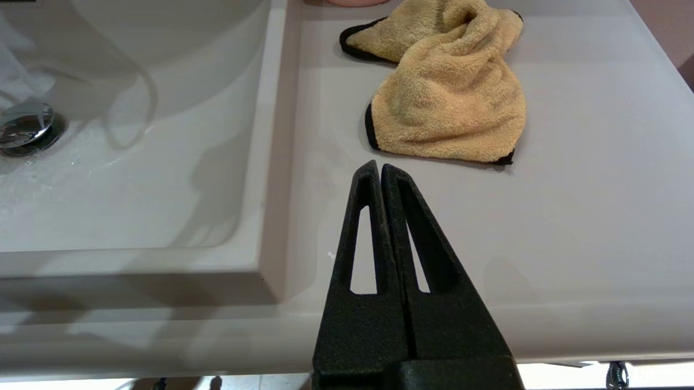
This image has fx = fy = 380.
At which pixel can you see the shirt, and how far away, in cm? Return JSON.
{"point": null, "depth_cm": null}

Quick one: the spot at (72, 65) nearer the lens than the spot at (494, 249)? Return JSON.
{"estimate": false}

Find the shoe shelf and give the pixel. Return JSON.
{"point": null}

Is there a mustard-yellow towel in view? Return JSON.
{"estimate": true}

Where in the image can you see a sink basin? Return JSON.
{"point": [123, 183]}

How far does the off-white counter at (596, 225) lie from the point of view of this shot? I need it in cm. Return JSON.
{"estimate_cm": 27.5}

